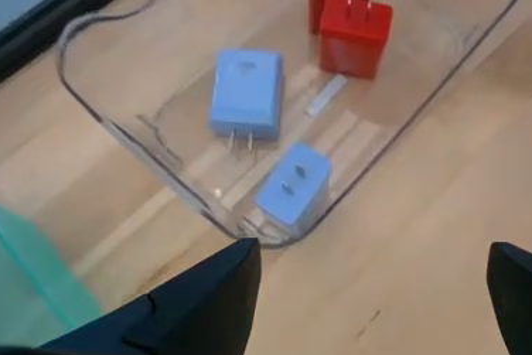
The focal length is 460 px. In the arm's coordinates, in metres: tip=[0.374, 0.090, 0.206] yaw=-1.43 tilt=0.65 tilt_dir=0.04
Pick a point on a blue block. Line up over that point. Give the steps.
Blue block: pixel (245, 111)
Where the gripper would land: (321, 300)
Error right in the picture ≈ -0.054 m
Error up in the picture ≈ 0.122 m
Picture right, in the arm's axes = (cos(yaw), sin(yaw)) = (cos(-1.43), sin(-1.43)) = (0.140, -0.990)
Picture up, in the arm's axes = (-sin(yaw), cos(yaw)) = (0.990, 0.140)
Move = error right · picture right + error up · picture up = -0.054 · (0.140, -0.990) + 0.122 · (0.990, 0.140) = (0.113, 0.071) m
Goal = tip + move = (0.374, 0.090) + (0.113, 0.071) = (0.487, 0.161) m
Distance to move = √(0.113² + 0.071²) = 0.133 m
Lined up before moving (within 0.02 m)? 0.133 ≥ 0.02, so no
